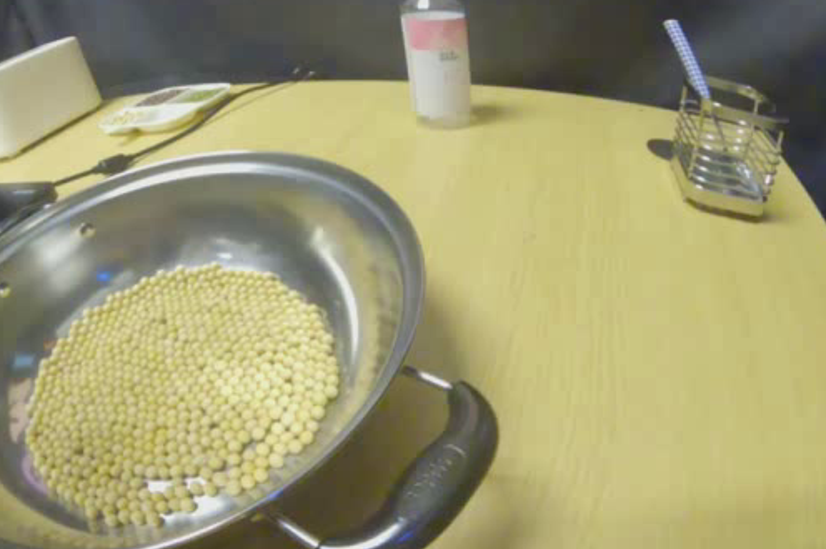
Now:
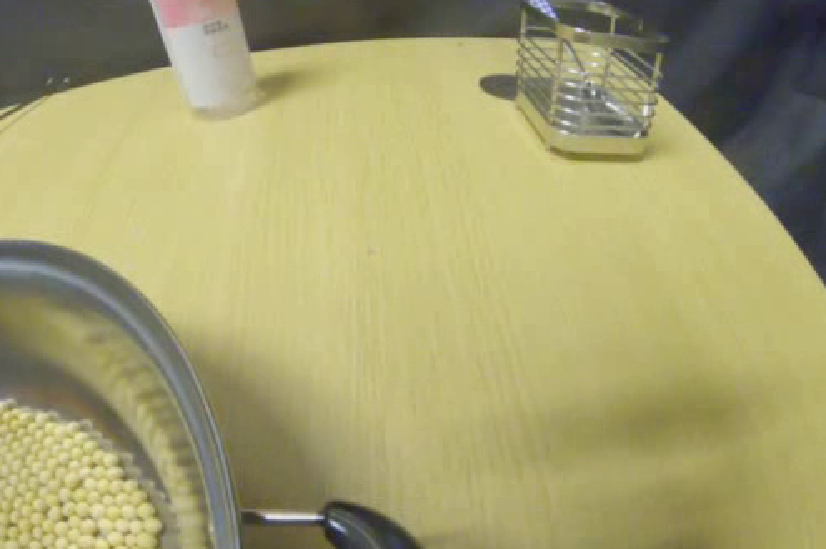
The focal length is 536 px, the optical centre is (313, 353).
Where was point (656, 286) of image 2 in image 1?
[735, 306]
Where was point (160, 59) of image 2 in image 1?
[398, 73]
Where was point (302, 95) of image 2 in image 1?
[505, 125]
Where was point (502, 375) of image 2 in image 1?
[598, 330]
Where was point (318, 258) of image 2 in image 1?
[490, 234]
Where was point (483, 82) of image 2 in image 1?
[650, 143]
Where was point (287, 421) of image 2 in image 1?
[438, 323]
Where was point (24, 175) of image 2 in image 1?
[270, 137]
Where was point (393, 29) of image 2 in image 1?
[591, 87]
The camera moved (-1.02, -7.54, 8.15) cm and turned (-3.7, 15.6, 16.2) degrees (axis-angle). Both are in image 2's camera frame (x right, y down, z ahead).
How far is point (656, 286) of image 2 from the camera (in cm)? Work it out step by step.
Match in image 1: (735, 306)
Lens distortion: too large to triangulate
Depth by eye ≈ 23.2 cm
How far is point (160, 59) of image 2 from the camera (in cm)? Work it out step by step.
Match in image 1: (398, 73)
Lens distortion: too large to triangulate
Depth by eye ≈ 49.1 cm
